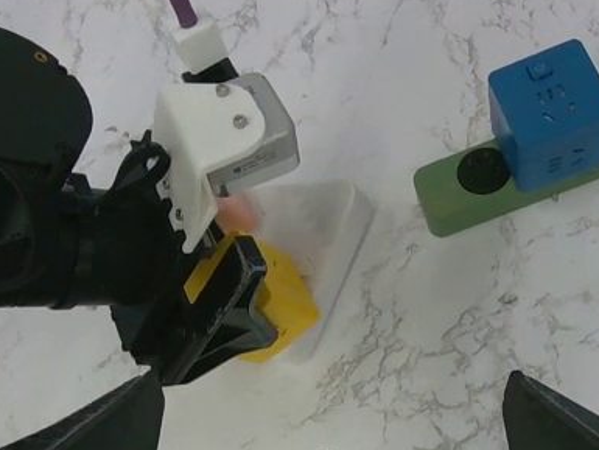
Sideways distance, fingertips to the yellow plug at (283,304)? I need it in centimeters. Left by 3.0 cm
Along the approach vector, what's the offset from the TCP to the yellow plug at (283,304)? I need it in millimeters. Approx. 161 mm
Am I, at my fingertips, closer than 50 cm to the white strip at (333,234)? Yes
